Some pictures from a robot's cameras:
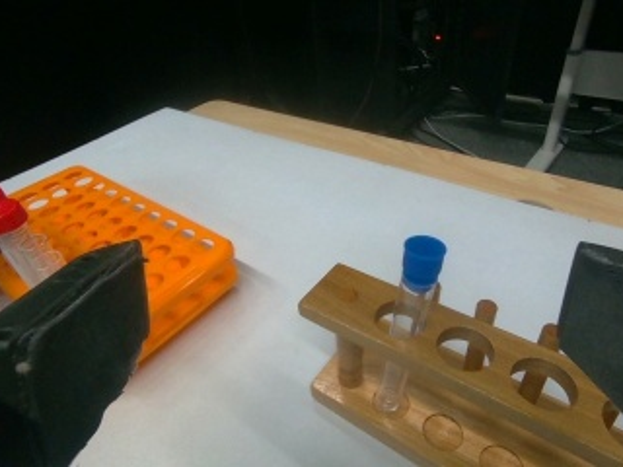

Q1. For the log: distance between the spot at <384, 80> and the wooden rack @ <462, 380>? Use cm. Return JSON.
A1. {"result_cm": 159.0}

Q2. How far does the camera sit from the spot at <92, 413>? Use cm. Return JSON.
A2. {"result_cm": 6.9}

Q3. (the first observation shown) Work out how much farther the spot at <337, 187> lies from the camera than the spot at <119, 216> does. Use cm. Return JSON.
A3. {"result_cm": 9.3}

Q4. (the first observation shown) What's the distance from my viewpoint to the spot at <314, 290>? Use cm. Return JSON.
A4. {"result_cm": 20.8}

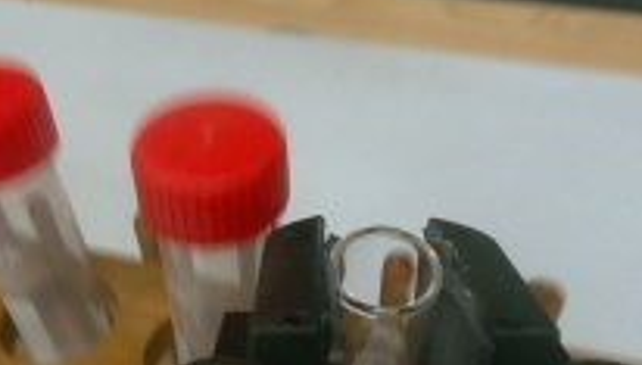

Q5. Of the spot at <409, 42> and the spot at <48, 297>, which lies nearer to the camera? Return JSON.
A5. {"result": "spot at <48, 297>"}

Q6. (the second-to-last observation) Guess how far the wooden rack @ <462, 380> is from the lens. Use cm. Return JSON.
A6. {"result_cm": 16.3}

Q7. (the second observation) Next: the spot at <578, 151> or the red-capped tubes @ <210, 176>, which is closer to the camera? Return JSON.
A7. {"result": "red-capped tubes @ <210, 176>"}

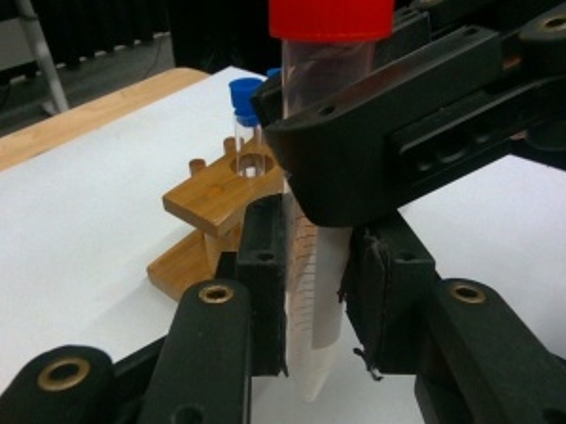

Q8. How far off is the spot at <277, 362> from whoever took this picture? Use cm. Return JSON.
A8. {"result_cm": 8.3}

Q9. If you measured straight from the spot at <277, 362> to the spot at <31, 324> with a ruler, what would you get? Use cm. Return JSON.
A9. {"result_cm": 21.4}

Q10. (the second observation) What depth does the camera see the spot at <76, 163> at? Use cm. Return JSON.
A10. {"result_cm": 29.4}

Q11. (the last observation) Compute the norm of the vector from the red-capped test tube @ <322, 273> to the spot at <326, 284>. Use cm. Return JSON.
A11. {"result_cm": 0.4}

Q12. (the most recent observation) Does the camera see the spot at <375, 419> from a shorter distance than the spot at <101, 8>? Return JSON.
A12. {"result": true}

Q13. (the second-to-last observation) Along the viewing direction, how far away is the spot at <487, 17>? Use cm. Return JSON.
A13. {"result_cm": 41.4}

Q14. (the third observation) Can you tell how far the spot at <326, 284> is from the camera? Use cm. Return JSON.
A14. {"result_cm": 9.4}

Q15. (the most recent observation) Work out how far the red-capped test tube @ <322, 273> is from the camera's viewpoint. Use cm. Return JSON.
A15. {"result_cm": 9.2}

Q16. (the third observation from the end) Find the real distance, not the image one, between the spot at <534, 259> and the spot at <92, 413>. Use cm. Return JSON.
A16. {"result_cm": 33.5}

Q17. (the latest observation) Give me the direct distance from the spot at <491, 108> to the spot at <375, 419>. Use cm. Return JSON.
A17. {"result_cm": 17.7}

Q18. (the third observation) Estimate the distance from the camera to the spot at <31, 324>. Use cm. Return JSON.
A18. {"result_cm": 23.6}

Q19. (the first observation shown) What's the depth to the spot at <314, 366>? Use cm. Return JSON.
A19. {"result_cm": 27.3}

